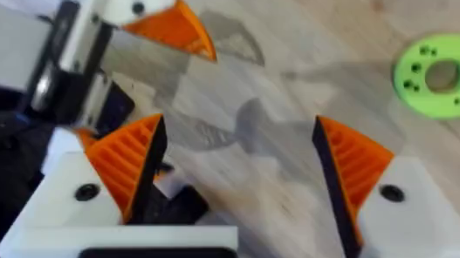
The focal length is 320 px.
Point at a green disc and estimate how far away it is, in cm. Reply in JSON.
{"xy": [449, 104], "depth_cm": 32.5}
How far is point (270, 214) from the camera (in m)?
0.410
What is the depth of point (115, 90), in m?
0.444
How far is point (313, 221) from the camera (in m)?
0.396
